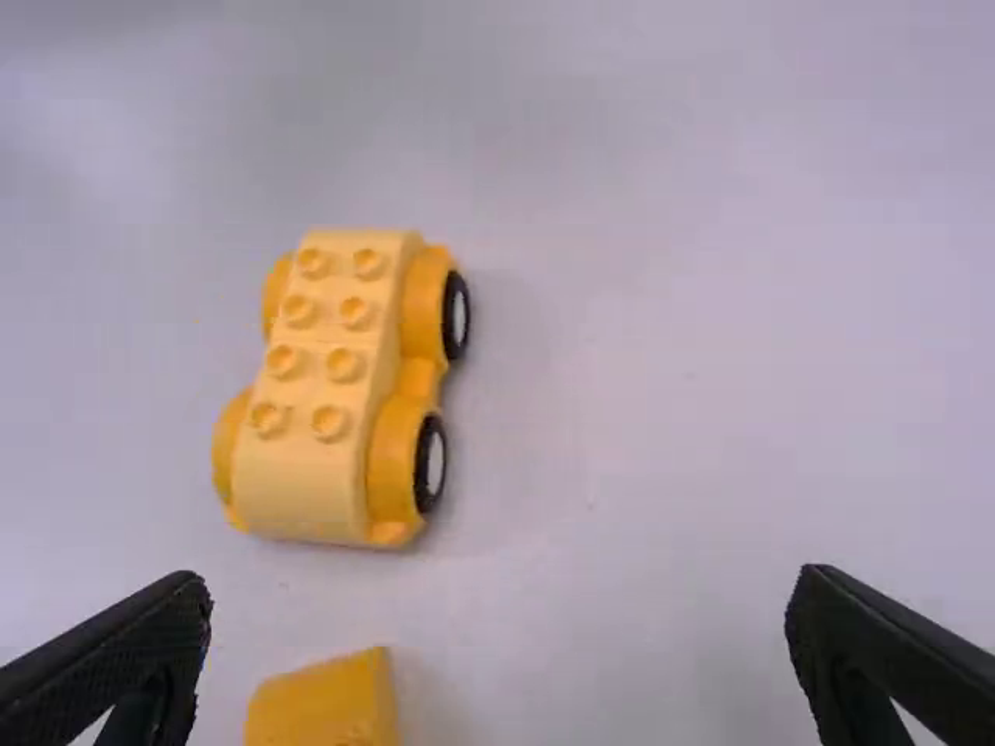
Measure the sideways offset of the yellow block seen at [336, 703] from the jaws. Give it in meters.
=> left: 0.039
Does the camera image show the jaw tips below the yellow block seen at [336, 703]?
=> no
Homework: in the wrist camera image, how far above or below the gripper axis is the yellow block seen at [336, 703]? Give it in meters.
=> down: 0.059
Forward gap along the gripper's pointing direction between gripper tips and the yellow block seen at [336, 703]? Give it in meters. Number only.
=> 0.025
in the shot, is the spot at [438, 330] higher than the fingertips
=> yes
